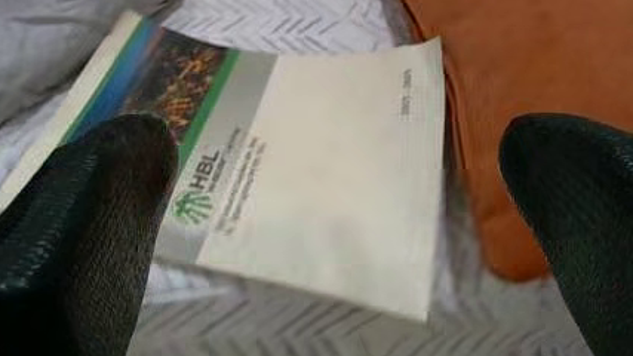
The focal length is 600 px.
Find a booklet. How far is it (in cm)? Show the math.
Pixel: (309, 187)
Endpoints: (69, 94), (441, 183)
Size in pixels = sqrt((441 - 69)**2 + (183 - 94)**2) = 382 px
Actual size ~ 27.9 cm
Depth = focal length * actual size / size in pixels = 600 * 27.9 / 382 = 43.8 cm
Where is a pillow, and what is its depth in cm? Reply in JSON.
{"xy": [556, 20], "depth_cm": 38.8}
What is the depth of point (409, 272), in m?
0.366
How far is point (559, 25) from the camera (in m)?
0.384
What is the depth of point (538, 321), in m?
0.406
